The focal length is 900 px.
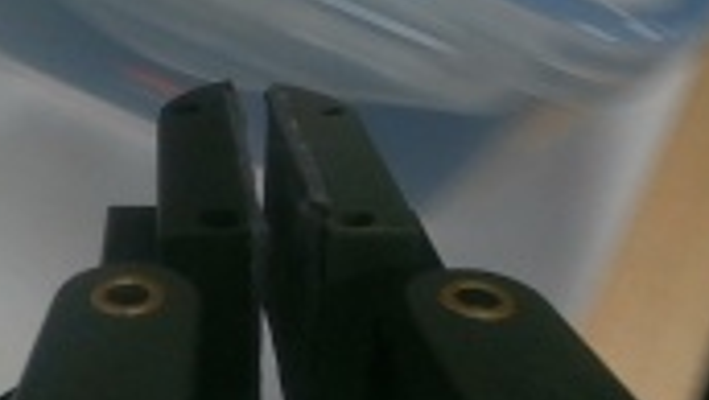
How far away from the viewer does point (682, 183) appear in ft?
0.659

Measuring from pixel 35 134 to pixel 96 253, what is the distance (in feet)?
0.085

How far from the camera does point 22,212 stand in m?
0.147

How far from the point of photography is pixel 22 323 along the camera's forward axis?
139 mm

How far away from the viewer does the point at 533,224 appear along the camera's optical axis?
0.182 m

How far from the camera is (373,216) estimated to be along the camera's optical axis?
0.280ft

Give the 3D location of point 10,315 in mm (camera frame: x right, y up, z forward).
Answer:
(-56, -19, 138)

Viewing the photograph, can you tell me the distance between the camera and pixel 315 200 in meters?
0.087

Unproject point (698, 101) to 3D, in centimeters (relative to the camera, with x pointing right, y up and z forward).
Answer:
(7.4, 2.2, 21.4)

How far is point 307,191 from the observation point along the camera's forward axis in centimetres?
8.9

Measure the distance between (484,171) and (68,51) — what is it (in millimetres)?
84

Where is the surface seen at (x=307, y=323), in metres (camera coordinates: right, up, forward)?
(-0.005, -0.012, 0.086)

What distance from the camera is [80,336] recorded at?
6.9 centimetres

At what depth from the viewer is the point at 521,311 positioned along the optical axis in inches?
3.04

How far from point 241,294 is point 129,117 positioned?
0.285 feet

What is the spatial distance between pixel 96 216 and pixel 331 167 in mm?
71
